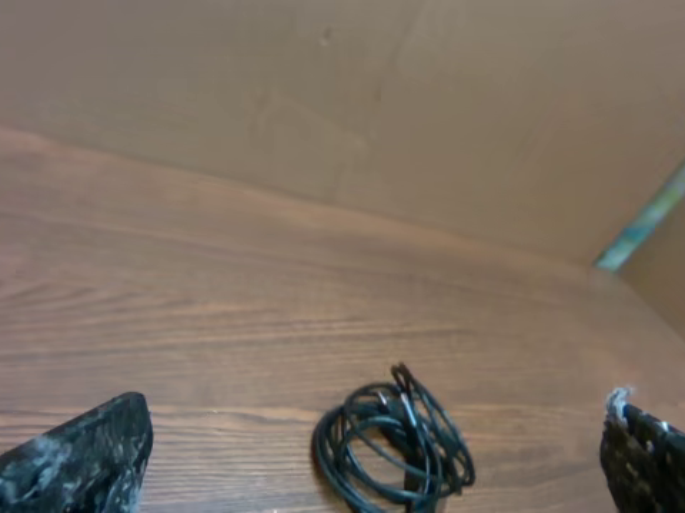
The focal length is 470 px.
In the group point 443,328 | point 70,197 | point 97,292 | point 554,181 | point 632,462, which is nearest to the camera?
point 632,462

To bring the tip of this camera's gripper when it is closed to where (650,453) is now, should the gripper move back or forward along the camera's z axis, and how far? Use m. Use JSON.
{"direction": "back", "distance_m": 0.021}

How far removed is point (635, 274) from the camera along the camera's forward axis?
0.999 meters

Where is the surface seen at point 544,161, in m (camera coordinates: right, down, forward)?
(0.356, -0.168, 0.789)

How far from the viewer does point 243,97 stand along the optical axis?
60.1 centimetres

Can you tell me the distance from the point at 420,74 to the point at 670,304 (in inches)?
29.17

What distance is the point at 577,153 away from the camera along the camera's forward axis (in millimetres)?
796

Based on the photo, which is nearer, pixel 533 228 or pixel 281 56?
pixel 281 56

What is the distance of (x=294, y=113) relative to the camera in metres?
0.630

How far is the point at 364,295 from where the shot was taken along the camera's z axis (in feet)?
1.866

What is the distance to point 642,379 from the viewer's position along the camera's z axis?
677 mm

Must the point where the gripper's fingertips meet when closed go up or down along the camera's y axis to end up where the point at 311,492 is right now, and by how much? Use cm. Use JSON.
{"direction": "down", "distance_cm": 14.0}

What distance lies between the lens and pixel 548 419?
51.3 cm

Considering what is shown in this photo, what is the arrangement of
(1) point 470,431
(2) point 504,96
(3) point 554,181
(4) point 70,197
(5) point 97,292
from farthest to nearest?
(3) point 554,181 → (2) point 504,96 → (4) point 70,197 → (1) point 470,431 → (5) point 97,292

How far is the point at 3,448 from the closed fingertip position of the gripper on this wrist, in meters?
0.301

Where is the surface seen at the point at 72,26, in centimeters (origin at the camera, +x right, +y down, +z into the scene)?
(-28.5, -24.5, 51.5)

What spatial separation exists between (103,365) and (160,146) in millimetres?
342

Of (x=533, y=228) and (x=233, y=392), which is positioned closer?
(x=233, y=392)

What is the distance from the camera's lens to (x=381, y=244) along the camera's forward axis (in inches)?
27.16

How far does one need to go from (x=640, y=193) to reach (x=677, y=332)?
30.0cm

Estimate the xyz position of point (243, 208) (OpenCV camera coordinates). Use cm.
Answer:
(-12.7, -6.2, 61.5)

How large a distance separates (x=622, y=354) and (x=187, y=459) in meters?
0.688

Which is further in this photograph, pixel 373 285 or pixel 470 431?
pixel 373 285

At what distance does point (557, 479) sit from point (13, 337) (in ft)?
1.607

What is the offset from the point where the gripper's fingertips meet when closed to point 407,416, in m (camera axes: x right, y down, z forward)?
(0.049, 0.104, 0.301)

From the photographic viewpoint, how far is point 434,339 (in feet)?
1.809

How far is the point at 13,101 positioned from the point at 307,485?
52.2 cm
